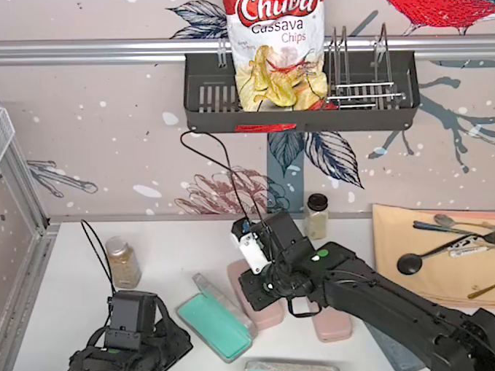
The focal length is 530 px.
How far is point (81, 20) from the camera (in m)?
0.927
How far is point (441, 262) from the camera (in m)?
1.142
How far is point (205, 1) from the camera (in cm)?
92.3
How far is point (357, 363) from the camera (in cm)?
98.2
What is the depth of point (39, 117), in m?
1.089
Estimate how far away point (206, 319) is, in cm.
105.2
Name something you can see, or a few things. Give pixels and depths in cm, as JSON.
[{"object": "silver spoon", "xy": [440, 219], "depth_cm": 120.8}, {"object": "small jar at back", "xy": [318, 227], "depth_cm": 115.1}, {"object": "iridescent cutlery piece", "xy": [439, 228], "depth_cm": 120.5}, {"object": "white patterned cutlery handle", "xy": [469, 245], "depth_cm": 115.9}, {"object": "black ladle spoon", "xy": [409, 263], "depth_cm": 113.6}, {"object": "red Chuba chips bag", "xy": [275, 7], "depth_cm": 83.2}]
